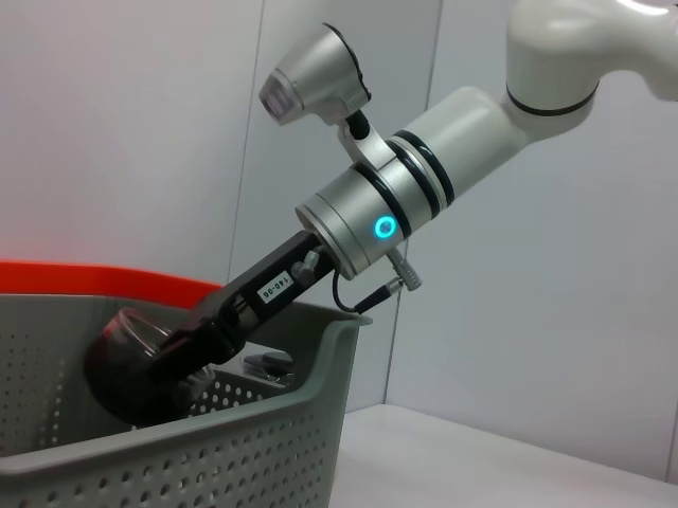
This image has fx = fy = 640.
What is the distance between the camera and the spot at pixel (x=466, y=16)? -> 96 cm
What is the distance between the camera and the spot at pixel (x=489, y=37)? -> 94 cm
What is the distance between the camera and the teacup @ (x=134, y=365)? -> 39 cm
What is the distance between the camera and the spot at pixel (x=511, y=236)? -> 91 cm
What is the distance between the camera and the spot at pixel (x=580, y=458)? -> 84 cm
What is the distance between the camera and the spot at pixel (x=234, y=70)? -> 64 cm
